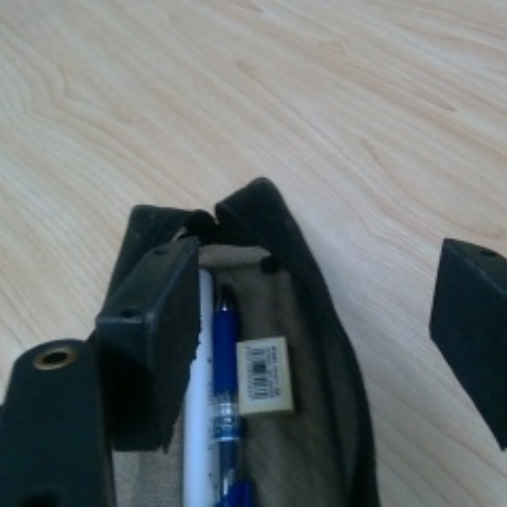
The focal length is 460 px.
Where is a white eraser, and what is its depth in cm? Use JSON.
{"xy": [265, 370], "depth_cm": 20.8}
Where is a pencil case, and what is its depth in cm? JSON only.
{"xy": [307, 448], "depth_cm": 19.3}
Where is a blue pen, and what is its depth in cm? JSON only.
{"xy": [227, 419], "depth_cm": 19.3}
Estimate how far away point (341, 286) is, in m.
0.231
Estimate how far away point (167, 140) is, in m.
0.297
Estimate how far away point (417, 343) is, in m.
0.212
